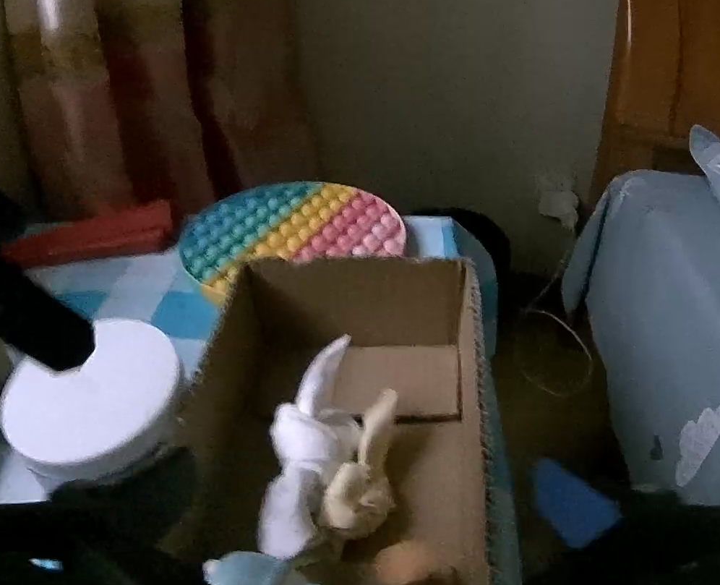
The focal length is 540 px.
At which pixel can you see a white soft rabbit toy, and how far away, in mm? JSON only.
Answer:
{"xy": [298, 456], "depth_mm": 234}

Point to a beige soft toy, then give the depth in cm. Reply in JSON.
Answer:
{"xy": [363, 485], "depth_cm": 22.8}

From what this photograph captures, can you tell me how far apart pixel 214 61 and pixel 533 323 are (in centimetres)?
82.7

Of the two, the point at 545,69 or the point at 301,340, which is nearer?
the point at 301,340

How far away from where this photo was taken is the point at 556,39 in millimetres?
937

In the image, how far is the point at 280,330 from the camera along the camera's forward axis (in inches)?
13.13

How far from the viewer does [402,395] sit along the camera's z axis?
1.004 ft

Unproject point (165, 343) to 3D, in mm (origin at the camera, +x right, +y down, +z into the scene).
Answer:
(-94, 24, 249)

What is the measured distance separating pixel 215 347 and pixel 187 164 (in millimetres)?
485

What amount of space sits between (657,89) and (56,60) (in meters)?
0.93

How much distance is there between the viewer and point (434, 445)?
27.6cm

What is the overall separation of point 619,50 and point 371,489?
0.92 meters

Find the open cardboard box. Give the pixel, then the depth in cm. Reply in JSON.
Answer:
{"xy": [359, 304], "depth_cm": 32.0}

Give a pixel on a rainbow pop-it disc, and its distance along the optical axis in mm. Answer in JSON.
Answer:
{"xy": [294, 232], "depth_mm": 457}

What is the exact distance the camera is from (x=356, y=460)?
244 millimetres

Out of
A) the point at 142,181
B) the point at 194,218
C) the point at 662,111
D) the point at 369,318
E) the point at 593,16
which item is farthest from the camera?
the point at 593,16

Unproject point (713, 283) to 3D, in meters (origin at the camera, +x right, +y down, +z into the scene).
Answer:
(0.462, -0.020, 0.595)

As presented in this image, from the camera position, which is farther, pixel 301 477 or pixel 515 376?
pixel 515 376

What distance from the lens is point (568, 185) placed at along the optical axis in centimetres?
112.1

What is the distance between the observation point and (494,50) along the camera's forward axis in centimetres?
97.6

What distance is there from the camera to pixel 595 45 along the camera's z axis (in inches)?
36.35
